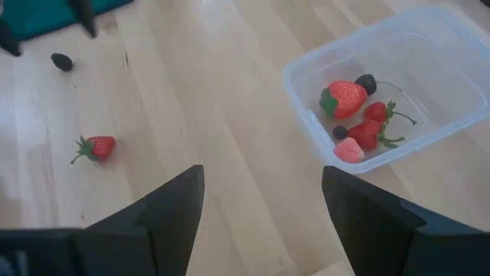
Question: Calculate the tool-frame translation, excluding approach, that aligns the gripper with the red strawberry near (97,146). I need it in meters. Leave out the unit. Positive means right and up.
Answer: [-0.197, -0.063]

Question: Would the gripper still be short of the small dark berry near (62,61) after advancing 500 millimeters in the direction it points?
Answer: no

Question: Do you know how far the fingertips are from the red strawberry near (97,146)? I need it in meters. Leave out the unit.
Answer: 0.281

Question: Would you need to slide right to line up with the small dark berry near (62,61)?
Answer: no

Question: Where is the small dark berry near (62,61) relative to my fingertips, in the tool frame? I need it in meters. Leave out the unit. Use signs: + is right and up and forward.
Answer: [-0.297, 0.032, 0.305]

